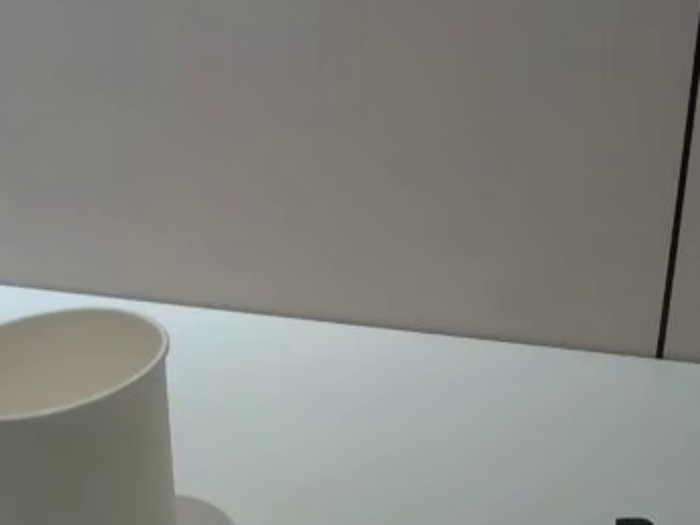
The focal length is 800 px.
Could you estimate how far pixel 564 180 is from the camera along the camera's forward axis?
1.541ft

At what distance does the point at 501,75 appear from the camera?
1.504ft

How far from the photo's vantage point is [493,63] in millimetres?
457

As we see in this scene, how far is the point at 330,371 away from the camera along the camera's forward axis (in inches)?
19.81

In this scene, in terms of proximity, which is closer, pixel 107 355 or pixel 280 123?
pixel 107 355

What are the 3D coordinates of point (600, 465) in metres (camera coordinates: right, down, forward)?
(0.131, 0.106, 0.396)

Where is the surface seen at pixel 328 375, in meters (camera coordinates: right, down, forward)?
(-0.012, 0.071, 0.498)

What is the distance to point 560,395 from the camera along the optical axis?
1.499 ft

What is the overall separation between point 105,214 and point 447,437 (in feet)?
1.03

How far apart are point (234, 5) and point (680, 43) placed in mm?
262

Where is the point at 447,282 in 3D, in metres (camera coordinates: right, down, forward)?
(0.066, 0.014, 0.527)

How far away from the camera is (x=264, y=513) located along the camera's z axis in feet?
1.27

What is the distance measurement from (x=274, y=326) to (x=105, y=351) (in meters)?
0.22

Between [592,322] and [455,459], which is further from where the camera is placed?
[592,322]

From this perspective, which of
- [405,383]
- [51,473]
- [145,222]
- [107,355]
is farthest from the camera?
[145,222]

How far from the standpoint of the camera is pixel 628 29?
42.3 cm

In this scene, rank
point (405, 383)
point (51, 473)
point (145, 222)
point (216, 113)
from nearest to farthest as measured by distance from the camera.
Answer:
point (51, 473) → point (405, 383) → point (216, 113) → point (145, 222)

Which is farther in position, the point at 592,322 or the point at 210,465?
the point at 592,322

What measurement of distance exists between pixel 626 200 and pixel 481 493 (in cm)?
19.7

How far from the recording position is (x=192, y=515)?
1.278 feet

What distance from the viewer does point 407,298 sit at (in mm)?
544

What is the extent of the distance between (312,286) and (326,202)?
67mm

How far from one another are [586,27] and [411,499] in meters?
0.27
